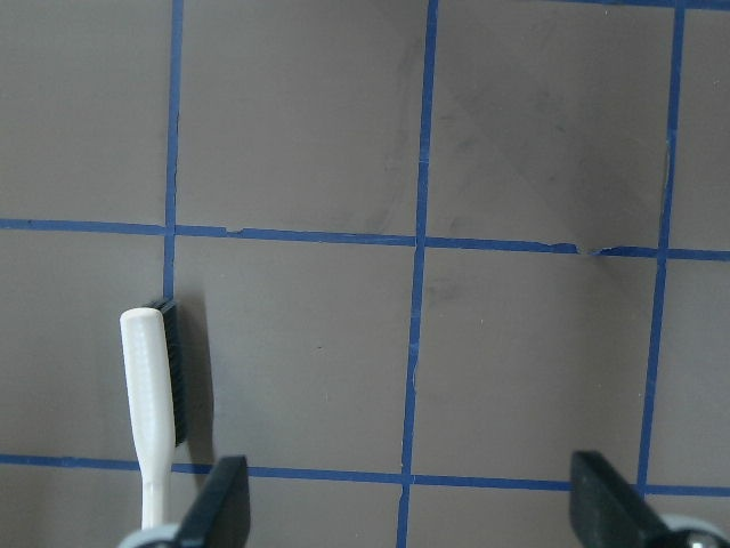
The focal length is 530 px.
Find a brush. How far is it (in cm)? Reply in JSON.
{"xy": [155, 387], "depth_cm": 46.9}
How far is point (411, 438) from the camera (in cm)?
52.7
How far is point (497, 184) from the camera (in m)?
0.510
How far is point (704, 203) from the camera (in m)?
0.510
